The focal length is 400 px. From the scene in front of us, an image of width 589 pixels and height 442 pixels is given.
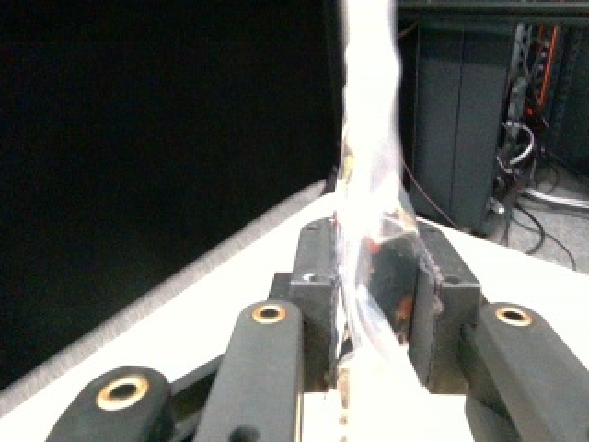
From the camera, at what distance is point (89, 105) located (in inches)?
30.22

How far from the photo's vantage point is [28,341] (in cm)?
78.4

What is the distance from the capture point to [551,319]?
0.967 ft

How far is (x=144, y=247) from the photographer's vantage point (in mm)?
921

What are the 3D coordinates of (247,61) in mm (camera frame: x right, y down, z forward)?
(-114, -396, 1004)

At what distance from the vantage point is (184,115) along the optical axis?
91.7 cm

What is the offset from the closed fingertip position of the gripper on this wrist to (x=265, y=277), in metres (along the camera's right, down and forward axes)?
(-0.044, 0.045, 0.275)

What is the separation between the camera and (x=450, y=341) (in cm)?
7.4

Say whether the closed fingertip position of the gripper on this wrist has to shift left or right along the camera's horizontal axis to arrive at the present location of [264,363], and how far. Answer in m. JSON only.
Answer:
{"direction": "left", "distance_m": 0.022}

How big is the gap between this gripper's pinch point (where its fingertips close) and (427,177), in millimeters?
1348

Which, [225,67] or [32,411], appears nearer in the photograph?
[32,411]

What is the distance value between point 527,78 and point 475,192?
1.811 ft

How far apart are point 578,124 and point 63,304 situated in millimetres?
1691

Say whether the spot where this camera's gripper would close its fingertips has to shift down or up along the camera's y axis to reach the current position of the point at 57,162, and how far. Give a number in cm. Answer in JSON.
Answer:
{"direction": "up", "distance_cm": 11.2}

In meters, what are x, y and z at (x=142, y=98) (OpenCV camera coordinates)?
(-0.306, -0.249, 0.837)

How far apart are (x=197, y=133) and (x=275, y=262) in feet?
2.08

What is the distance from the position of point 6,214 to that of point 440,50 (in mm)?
1071

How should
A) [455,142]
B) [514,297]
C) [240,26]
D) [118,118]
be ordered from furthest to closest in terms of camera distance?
[455,142]
[240,26]
[118,118]
[514,297]

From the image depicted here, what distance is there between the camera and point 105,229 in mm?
843

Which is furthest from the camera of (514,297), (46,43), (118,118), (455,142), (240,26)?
(455,142)

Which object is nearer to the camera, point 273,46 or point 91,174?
point 91,174

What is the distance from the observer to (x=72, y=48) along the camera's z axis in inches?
28.66

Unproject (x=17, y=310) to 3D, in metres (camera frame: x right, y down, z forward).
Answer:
(-0.494, 0.160, 0.752)

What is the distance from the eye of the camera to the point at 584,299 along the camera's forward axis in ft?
1.00

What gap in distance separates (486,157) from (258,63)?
720mm

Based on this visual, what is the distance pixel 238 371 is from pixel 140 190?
885 mm

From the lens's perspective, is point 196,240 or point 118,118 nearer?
point 118,118
